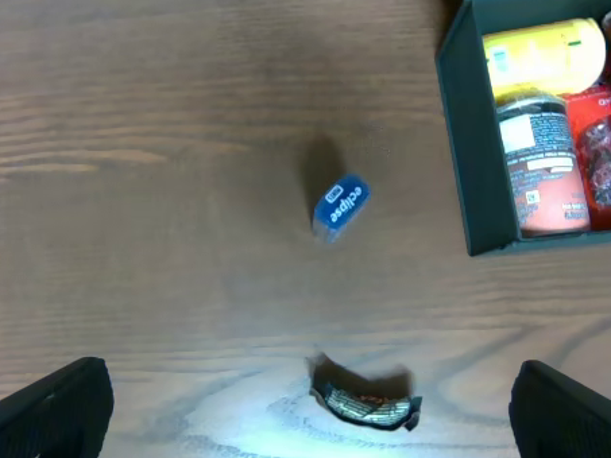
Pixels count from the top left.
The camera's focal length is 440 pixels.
Along the viewing direction, how far away is point (163,309)? I need it in mm. 352 millimetres
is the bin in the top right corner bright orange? No, it's dark green.
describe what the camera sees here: A wood-grain surface with a small blue and white item and a dark shiny wrapper on it, a bin of containers at the top right, and black gripper fingers at the bottom corners.
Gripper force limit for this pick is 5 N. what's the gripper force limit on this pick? 5 N
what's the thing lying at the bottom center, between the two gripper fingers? It's a small, dark, shiny wrapped item, curved with the ends bent up.
